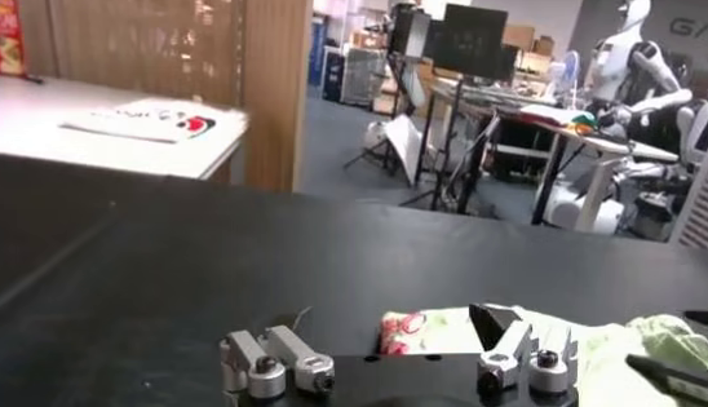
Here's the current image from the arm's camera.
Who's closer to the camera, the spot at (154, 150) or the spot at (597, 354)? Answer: spot at (597, 354)
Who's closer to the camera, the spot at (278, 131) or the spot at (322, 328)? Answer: spot at (322, 328)
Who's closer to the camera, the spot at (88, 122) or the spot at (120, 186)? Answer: spot at (120, 186)
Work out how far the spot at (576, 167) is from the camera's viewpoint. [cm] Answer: 341.6
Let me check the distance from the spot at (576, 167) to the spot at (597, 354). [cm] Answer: 353.1
